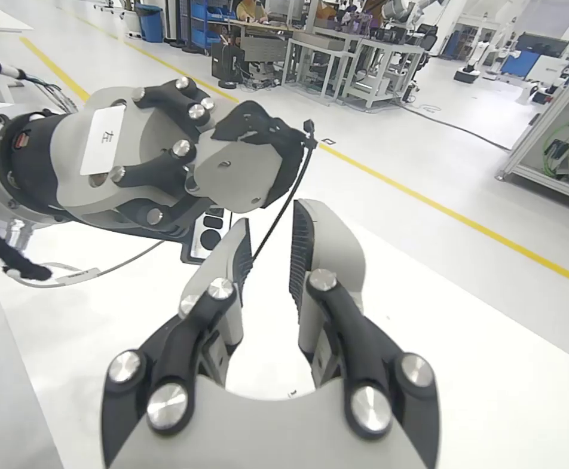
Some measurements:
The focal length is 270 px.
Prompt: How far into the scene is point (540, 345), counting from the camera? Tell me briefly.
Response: 19.4 inches.

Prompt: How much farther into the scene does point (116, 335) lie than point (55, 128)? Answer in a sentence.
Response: It's 9.0 inches deeper.

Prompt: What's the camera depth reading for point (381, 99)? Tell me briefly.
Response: 149.5 inches from the camera.

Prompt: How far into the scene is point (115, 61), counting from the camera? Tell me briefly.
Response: Depth: 131.6 inches.

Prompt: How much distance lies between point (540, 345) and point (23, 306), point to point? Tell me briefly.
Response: Looks like 32.2 inches.

